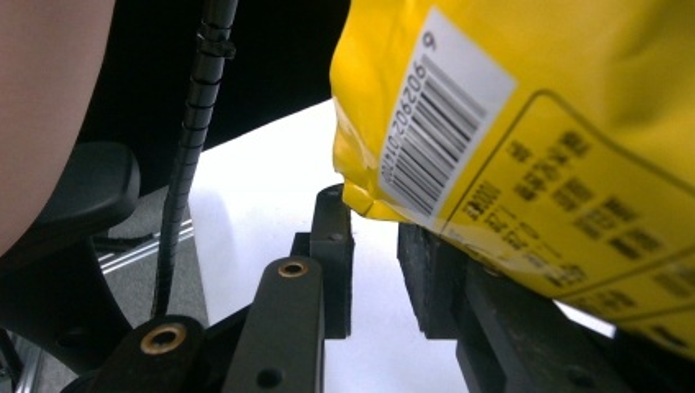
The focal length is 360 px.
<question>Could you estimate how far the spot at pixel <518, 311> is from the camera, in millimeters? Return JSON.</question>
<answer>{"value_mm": 62}</answer>
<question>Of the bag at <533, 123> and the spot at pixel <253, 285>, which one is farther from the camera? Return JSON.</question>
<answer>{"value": "spot at pixel <253, 285>"}</answer>
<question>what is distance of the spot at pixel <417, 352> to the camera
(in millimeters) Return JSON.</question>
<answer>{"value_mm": 207}</answer>
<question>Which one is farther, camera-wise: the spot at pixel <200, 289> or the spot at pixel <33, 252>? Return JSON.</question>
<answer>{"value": "spot at pixel <200, 289>"}</answer>
